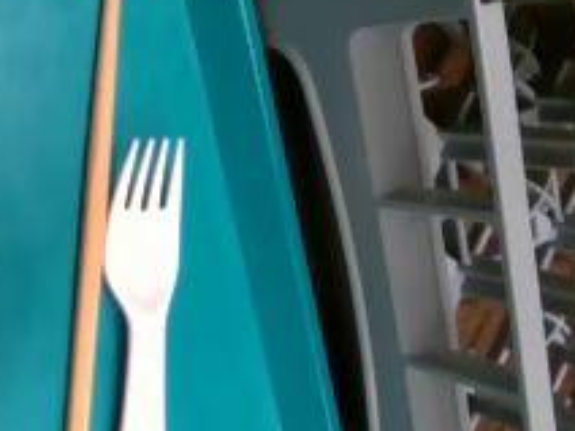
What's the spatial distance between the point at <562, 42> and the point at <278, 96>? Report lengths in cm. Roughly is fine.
About 11 cm.
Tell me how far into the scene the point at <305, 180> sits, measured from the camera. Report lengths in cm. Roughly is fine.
About 29 cm.
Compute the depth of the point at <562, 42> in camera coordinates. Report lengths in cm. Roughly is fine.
About 32 cm.
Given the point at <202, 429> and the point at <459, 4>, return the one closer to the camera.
The point at <459, 4>.
